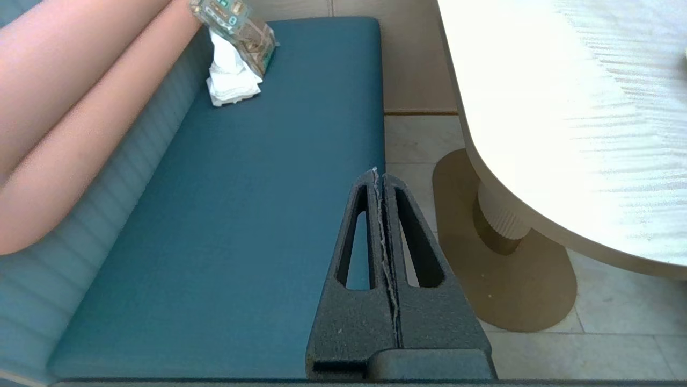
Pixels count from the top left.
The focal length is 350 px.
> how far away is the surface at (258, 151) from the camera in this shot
75.9 cm
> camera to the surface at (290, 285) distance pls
54.4 cm
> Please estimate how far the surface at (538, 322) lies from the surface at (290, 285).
74.0 cm
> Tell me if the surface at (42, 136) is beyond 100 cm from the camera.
no
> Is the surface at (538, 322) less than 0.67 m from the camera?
no
